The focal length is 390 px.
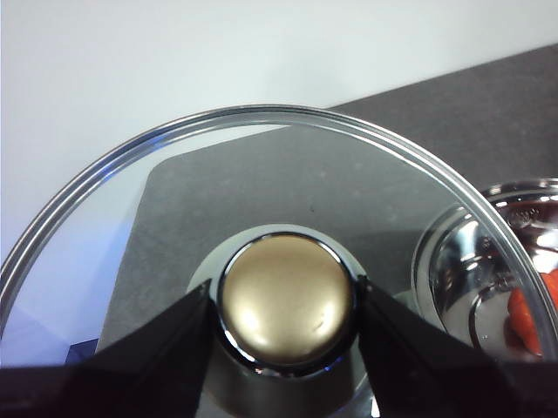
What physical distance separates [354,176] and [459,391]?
63.0 centimetres

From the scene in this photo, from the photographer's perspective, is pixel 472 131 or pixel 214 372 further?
pixel 472 131

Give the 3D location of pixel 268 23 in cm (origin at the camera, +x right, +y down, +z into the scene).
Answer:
(-2.9, -32.5, 69.6)

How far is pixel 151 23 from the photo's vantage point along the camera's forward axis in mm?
683

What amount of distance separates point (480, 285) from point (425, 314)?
120mm

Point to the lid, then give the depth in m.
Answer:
(262,200), 0.707 m

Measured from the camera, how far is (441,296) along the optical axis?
386mm

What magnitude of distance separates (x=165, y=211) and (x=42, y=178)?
0.326 metres

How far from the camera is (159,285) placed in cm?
63.6

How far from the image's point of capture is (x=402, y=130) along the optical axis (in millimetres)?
733

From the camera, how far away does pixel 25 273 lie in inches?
5.50

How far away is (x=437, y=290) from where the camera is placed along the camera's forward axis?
37.3 cm

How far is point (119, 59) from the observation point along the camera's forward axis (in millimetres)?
720

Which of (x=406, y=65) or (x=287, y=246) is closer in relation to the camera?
(x=287, y=246)

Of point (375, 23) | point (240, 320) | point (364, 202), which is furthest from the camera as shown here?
point (375, 23)

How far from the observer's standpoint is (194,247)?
0.673 meters

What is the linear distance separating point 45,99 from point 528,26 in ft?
3.009

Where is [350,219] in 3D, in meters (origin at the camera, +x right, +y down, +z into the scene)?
(0.102, 0.015, 0.616)

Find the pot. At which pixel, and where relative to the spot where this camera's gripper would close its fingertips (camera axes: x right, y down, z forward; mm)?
(488, 262), offset (210, 28, 278)
